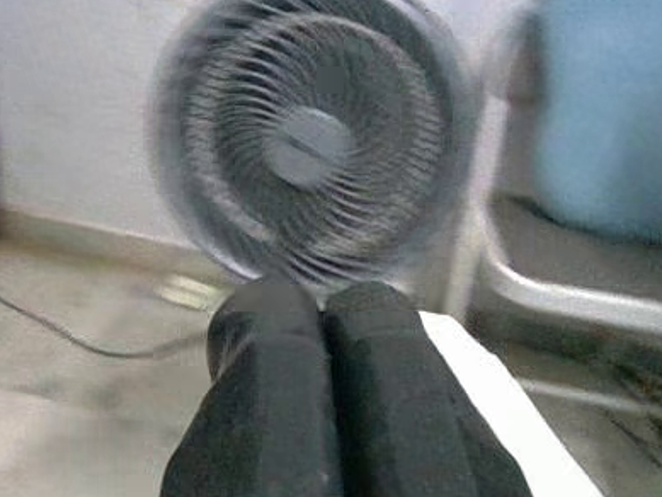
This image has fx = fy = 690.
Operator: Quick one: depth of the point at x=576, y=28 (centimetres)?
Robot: 108.6 cm.
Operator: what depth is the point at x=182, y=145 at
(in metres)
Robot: 0.553 m.
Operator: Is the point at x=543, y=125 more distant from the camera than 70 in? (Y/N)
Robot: N.
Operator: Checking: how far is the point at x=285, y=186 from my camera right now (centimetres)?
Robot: 55.6 cm.
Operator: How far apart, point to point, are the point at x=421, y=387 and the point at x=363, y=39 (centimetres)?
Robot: 49.0 cm.
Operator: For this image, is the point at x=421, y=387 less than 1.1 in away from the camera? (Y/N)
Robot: N.
